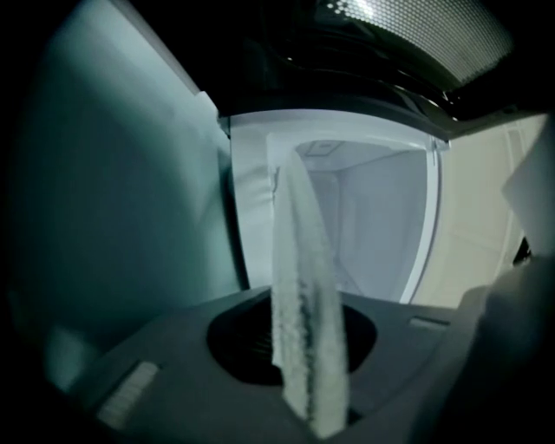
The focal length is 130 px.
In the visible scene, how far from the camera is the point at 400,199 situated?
153 mm

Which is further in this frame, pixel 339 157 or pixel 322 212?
pixel 322 212

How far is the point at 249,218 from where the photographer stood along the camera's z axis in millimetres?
113

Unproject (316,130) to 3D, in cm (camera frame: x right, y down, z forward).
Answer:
(2.9, -7.7, 9.8)

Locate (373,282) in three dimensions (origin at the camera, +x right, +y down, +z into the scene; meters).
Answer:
(0.179, 0.123, 0.212)

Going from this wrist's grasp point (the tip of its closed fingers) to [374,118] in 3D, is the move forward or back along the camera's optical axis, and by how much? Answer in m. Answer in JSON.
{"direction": "back", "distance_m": 0.023}

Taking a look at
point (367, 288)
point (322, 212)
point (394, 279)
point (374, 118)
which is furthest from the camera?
point (322, 212)

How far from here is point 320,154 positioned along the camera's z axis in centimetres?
26.0

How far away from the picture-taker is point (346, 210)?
32.2cm

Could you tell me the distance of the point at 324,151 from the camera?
0.237m

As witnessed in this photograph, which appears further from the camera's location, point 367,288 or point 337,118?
point 367,288

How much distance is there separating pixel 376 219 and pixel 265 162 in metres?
0.225

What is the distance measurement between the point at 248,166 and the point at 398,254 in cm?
23.3

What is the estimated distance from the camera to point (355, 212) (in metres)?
0.283

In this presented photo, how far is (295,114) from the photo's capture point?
0.091 m

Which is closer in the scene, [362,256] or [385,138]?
[385,138]

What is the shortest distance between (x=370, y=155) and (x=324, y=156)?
10.2 centimetres

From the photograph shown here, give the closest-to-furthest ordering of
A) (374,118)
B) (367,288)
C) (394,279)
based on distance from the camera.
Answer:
(374,118) → (394,279) → (367,288)

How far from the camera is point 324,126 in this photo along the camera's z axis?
0.097 meters

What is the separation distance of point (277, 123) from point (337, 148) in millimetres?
167

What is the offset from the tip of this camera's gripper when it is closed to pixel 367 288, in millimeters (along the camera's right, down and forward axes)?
(172, 91, 118)

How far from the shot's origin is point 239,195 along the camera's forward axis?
10.8 cm

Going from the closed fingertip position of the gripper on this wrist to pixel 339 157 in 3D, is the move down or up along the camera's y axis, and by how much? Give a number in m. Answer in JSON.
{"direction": "up", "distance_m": 0.187}

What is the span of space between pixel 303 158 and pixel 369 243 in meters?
0.233

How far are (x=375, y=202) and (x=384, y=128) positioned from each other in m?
0.153

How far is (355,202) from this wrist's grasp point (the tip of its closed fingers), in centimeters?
25.6

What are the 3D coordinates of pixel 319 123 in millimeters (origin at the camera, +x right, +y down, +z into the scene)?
(32, -83, 95)
